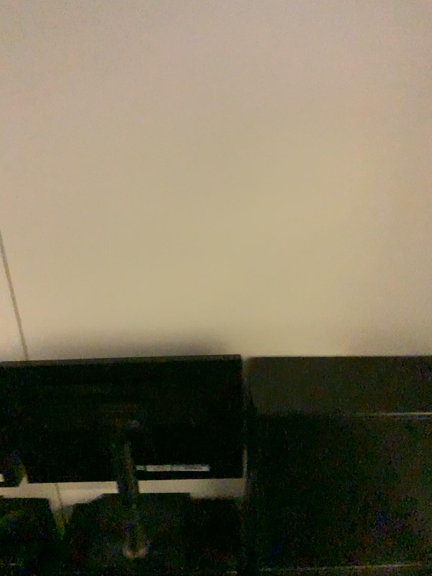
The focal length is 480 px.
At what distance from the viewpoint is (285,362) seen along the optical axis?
1.16 m

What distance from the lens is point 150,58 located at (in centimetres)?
90

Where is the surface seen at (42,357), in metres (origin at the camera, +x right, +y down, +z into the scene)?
(-0.43, 0.19, 1.19)

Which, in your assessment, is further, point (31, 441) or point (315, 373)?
point (31, 441)

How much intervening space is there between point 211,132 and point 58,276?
47 centimetres

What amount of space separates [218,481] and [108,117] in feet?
3.10

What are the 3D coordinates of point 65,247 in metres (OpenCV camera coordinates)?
(-0.33, -0.08, 1.07)

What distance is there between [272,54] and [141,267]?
514mm

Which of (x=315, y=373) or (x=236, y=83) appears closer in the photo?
(x=236, y=83)

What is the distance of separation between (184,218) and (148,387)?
0.39 meters

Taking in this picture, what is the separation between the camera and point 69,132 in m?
0.96

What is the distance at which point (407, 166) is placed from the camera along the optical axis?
979 millimetres

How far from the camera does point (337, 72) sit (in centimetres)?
91

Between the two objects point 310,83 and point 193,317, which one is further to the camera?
point 193,317

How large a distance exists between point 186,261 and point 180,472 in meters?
0.55

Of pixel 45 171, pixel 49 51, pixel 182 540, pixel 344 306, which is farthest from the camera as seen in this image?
pixel 182 540

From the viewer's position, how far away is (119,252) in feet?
3.50

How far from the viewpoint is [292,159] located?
975 mm

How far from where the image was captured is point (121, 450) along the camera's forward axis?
1.14 meters

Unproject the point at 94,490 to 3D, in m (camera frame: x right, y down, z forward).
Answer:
(-0.35, 0.60, 1.39)

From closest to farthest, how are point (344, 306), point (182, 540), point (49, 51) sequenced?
point (49, 51) < point (344, 306) < point (182, 540)

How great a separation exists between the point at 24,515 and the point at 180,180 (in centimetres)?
103

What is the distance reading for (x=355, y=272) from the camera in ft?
3.52
